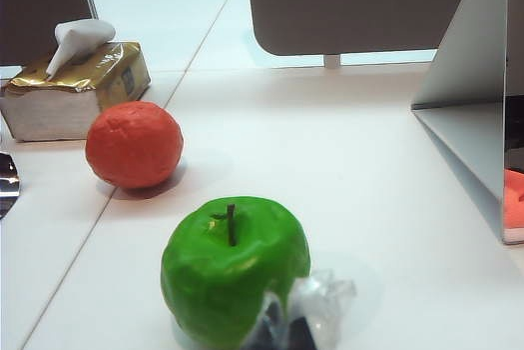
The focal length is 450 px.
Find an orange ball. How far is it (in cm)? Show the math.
Pixel: (134, 139)
Opposite edges: (133, 101), (133, 188)
Apparent span = 188 - 101 = 87 px
True span ≈ 7.0 cm
Depth = focal length * true span / apparent span = 450 * 7.0 / 87 = 36.2 cm
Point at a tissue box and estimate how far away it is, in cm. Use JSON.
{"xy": [56, 109], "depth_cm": 44.5}
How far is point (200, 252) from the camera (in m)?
0.224
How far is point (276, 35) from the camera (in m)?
0.592
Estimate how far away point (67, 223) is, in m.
0.354
